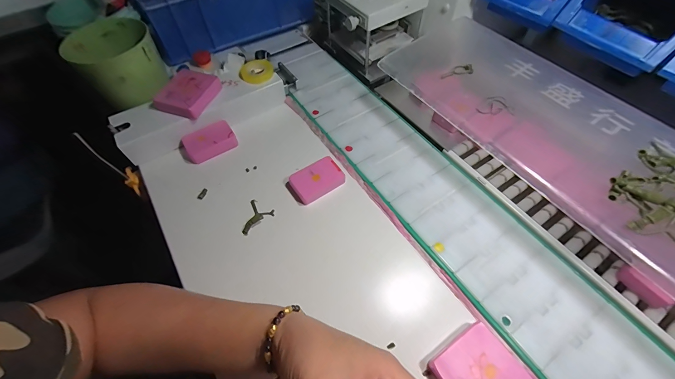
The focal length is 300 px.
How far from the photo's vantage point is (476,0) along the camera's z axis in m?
0.473

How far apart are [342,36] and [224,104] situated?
0.943 feet

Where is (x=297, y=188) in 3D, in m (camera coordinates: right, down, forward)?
(-0.054, -0.001, 0.401)

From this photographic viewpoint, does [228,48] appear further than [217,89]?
Yes

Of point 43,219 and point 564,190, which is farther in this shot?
point 43,219

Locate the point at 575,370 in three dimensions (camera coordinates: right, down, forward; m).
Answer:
(0.231, 0.175, 0.288)

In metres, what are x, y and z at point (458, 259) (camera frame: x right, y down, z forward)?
(0.141, 0.081, 0.347)

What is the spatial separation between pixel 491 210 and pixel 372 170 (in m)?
0.163

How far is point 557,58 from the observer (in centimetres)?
57.1

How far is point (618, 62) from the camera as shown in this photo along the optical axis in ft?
1.170

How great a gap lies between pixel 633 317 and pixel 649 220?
0.421 ft

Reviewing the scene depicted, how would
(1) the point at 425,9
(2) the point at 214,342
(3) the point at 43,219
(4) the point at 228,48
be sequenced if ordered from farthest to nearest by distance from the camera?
(3) the point at 43,219
(4) the point at 228,48
(1) the point at 425,9
(2) the point at 214,342

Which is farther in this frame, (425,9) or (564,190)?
(425,9)

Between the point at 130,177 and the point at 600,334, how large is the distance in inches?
24.74

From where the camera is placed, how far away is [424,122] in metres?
0.487

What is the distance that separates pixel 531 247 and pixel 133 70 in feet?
2.059

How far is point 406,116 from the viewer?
1.627 feet

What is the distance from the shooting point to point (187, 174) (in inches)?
17.23

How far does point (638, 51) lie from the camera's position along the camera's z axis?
334 mm

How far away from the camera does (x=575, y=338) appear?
0.988 feet

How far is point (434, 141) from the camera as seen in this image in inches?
18.11

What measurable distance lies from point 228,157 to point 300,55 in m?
0.272

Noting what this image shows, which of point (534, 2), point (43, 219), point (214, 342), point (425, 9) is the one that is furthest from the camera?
point (43, 219)
